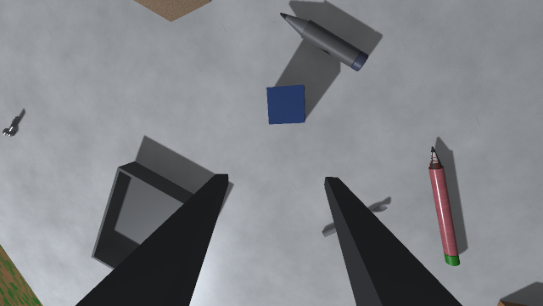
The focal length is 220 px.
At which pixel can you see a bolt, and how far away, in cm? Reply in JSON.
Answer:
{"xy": [12, 127], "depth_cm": 30.1}

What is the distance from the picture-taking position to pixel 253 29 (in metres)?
0.23

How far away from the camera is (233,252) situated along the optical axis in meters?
0.30

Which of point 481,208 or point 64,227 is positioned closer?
point 481,208

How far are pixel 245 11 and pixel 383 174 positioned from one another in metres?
0.23

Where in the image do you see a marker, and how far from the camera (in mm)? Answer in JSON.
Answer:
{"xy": [327, 42], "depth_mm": 205}

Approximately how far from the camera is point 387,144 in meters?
0.23

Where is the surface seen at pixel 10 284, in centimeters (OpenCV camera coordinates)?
(-193.6, 97.3, 161.4)

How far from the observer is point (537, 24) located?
0.19 metres

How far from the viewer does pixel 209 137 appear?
26.5 cm

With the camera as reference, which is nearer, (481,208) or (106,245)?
(481,208)

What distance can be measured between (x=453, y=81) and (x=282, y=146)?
0.590 ft

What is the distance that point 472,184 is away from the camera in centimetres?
22.8

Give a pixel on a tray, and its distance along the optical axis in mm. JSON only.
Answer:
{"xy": [135, 212], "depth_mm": 305}

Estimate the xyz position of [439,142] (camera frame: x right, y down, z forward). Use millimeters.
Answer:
(173, -11, 224)

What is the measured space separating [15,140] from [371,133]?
0.48 meters

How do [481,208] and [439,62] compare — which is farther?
[481,208]

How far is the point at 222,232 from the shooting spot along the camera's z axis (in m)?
0.29

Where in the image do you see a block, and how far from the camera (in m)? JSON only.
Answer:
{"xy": [286, 104], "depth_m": 0.207}

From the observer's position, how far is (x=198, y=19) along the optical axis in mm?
236

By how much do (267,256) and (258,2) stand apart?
0.980ft
